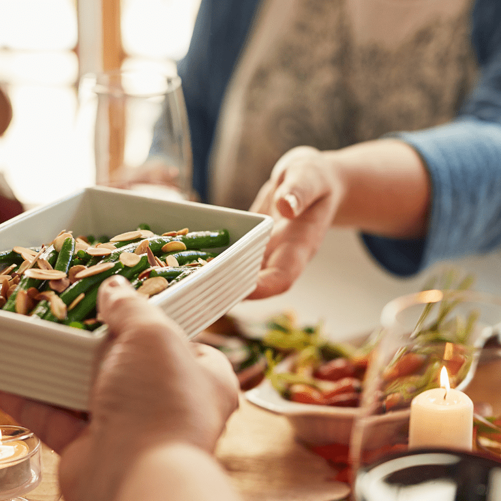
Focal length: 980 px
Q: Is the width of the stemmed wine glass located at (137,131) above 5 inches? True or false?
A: False
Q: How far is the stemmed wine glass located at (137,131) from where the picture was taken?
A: 31.5 inches
